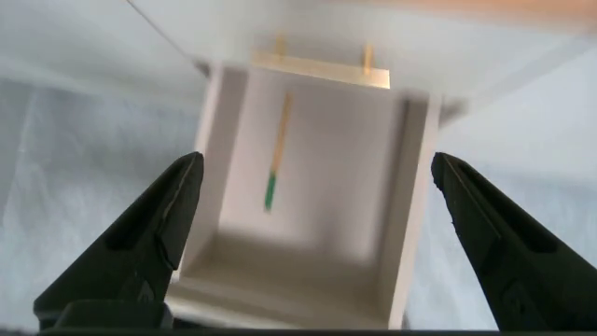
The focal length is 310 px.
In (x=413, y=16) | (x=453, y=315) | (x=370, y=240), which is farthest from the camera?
(x=453, y=315)

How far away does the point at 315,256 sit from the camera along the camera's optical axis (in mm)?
601

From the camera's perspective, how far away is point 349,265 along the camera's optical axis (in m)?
0.594

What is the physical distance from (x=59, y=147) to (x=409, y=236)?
1143 millimetres

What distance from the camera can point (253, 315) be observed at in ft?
1.552

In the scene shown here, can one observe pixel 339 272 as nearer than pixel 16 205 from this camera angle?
Yes

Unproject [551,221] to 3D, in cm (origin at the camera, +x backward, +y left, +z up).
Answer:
(-85.9, -72.6, -15.8)

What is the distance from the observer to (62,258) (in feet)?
3.394

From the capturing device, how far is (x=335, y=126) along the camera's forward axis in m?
0.607

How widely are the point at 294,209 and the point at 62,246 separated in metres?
0.923

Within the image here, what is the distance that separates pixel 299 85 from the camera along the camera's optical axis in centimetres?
61.4

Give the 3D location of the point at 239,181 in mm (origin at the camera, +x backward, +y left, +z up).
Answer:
(-622, 118, -31)

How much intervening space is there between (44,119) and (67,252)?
1.516ft

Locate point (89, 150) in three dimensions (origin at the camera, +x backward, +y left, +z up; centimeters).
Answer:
(-101.5, 69.7, 5.3)

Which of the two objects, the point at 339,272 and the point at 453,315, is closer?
the point at 339,272

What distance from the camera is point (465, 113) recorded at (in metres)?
0.421

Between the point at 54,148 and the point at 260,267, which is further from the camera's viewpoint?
the point at 54,148

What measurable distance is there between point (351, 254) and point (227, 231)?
253 mm

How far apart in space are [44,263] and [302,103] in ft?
3.559

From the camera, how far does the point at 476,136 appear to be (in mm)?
525

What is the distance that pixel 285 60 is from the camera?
32.9cm

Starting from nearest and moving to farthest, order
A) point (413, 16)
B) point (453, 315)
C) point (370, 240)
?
point (413, 16)
point (370, 240)
point (453, 315)

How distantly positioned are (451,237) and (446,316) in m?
0.231
